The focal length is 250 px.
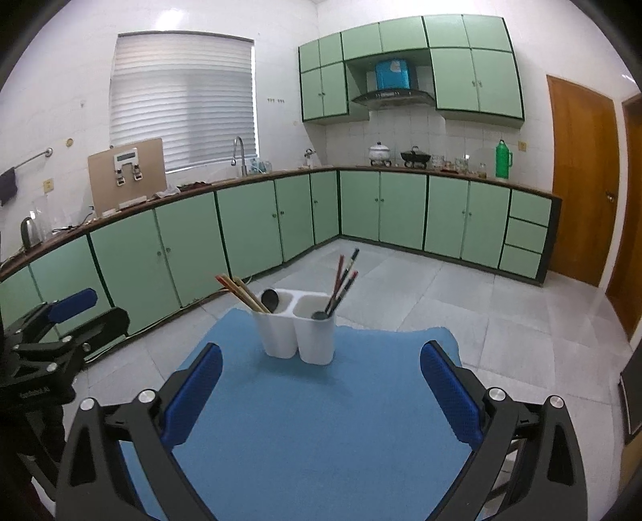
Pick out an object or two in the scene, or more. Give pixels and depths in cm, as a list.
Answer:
- mat (321,433): 32.0 cm

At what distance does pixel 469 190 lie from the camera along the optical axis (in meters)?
1.660

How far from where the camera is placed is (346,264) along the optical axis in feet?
6.943

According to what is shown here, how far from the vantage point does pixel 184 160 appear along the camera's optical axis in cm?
168.1

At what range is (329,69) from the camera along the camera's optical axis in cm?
201.9

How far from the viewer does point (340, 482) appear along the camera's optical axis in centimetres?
24.2

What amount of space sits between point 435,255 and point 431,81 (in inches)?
74.25

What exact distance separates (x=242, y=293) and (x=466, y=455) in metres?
0.441

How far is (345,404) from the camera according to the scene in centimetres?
36.9

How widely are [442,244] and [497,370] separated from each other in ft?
4.403

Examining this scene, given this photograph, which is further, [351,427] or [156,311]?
[156,311]

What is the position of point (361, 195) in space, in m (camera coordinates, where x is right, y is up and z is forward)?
(0.407, 0.770, 2.362)

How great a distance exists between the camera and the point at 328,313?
39.1cm

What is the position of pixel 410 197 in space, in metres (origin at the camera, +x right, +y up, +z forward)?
(0.802, 0.670, 2.042)

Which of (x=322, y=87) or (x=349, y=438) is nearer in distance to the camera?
(x=349, y=438)

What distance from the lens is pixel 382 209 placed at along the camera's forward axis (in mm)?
2283

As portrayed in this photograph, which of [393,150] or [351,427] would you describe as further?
[393,150]

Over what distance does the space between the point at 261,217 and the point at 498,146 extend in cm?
201.9
